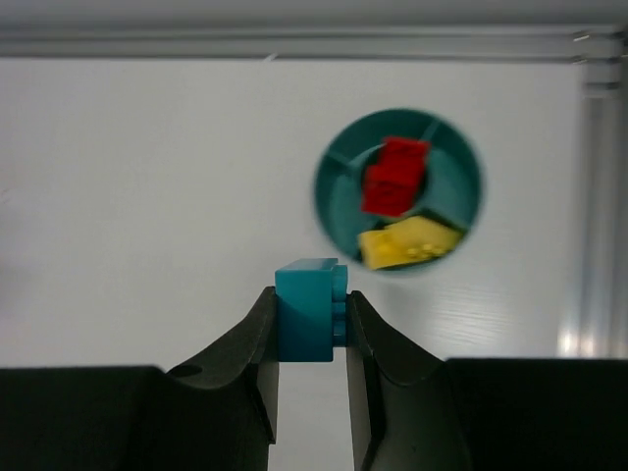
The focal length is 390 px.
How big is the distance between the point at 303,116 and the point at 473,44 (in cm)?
21.7

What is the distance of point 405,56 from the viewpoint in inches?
18.28

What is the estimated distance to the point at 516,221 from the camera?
394 millimetres

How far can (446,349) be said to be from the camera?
1.280ft

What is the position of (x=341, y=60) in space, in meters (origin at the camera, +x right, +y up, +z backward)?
(0.026, 0.223, -0.477)

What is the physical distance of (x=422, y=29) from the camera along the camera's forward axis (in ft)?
1.531

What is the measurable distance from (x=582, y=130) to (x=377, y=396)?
0.459m

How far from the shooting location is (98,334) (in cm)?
48.7

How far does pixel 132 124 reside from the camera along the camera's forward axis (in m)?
0.529

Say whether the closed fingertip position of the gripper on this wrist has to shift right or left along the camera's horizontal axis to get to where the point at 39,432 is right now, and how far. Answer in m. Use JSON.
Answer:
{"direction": "left", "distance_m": 0.020}

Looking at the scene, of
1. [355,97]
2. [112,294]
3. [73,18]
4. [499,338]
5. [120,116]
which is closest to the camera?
[499,338]

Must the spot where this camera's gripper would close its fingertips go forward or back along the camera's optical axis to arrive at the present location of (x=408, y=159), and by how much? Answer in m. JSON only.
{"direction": "forward", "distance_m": 0.141}

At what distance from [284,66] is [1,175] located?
456mm

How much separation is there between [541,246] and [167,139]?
1.528ft

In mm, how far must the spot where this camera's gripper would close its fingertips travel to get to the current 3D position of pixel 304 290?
21

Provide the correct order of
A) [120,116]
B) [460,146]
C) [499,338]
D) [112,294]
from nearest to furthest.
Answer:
[460,146], [499,338], [112,294], [120,116]

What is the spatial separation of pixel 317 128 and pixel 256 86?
0.104m

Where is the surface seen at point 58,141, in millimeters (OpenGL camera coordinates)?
(-383, 144, -556)

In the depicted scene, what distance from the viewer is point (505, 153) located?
0.407 meters

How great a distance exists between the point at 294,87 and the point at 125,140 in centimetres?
24.8

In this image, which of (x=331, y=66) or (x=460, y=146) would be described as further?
(x=331, y=66)

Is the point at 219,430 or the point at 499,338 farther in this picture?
the point at 499,338

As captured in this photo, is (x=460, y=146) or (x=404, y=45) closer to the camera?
(x=460, y=146)

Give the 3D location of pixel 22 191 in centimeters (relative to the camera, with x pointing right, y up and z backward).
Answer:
(-43.6, 7.1, -55.7)

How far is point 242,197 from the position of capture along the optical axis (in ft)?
1.545

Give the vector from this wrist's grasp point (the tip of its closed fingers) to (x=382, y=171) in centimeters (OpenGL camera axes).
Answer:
(4.9, 7.4, -14.2)

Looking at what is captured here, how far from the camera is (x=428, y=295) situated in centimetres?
40.3
